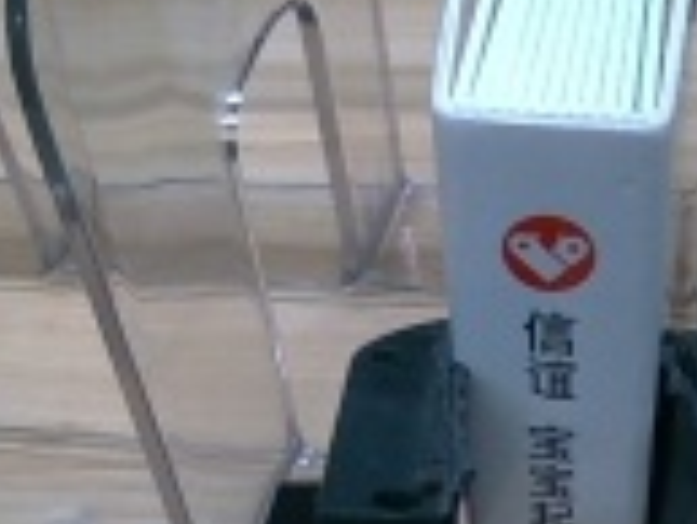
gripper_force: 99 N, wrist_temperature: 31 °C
**Question:** The spot at [305, 24] is how far from the camera? A rough figure will do. Spell it out.
**Answer:** twenty-four centimetres

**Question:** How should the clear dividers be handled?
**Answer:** Move around them gently, since they are thin and could be knocked or scratched.

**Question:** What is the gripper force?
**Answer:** 99 N

**Question:** Measure how far the spot at [24, 499] and the spot at [305, 24] are from each other. A rough figure will do. Spell it out.
**Answer:** eleven centimetres

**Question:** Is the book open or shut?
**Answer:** The book is shut.

**Question:** What's the straight distance from the white book at [564, 413] over to the spot at [256, 51]? A rough figure will do. Spell it out.
**Answer:** thirteen centimetres

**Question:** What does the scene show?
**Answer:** A white book with a red logo and dark Chinese characters on its spine sits between dark gripper fingers. To the left are clear plastic dividers. Pale wood grain is visible behind them.

